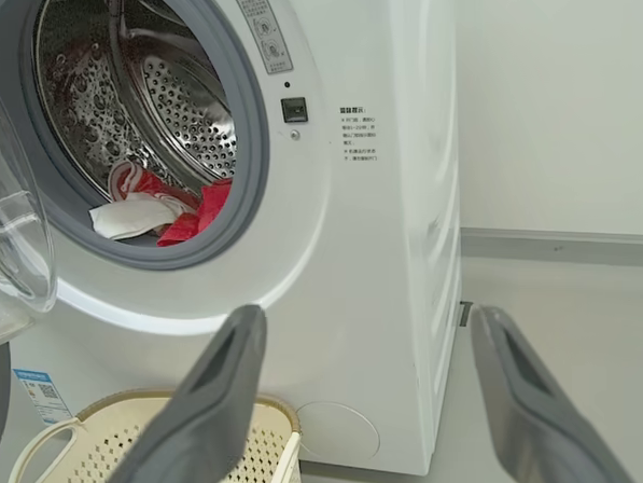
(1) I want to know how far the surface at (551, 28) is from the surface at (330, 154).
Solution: about 23.5 inches
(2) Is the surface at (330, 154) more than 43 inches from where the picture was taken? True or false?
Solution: false
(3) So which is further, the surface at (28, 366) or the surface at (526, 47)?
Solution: the surface at (526, 47)
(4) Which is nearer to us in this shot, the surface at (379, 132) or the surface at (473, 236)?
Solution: the surface at (379, 132)
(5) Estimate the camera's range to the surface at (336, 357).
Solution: about 21.8 inches
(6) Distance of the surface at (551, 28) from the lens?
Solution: about 33.9 inches
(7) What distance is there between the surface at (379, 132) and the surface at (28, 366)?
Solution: about 22.9 inches
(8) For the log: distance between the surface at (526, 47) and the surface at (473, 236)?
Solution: about 16.2 inches
